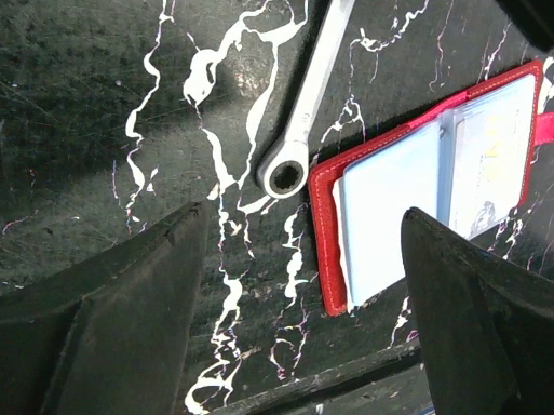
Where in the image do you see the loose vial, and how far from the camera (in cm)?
Not in frame

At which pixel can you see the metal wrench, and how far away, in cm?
(320, 80), 19.3 centimeters

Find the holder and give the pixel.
(431, 187)

